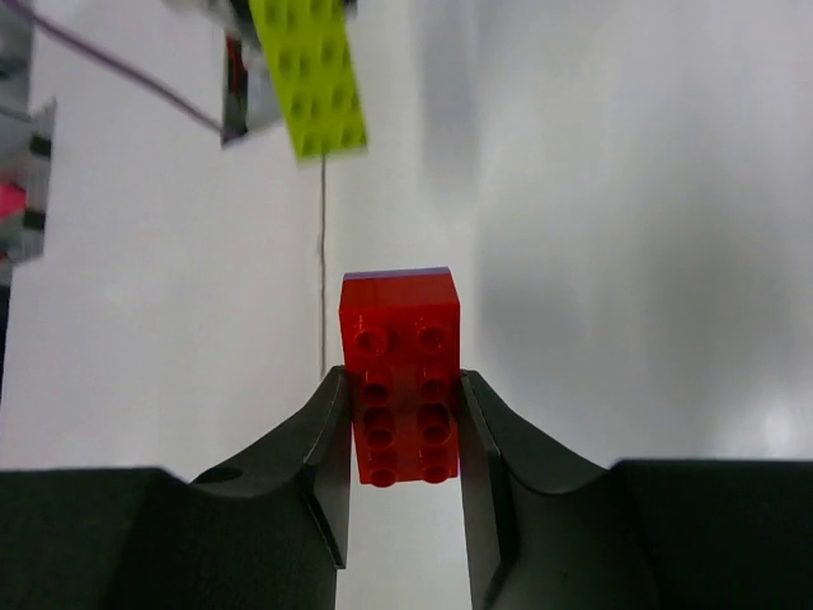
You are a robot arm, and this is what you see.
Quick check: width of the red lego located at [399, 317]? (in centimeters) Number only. 2.9
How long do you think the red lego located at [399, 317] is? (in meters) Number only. 0.066
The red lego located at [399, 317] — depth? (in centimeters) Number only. 12.9
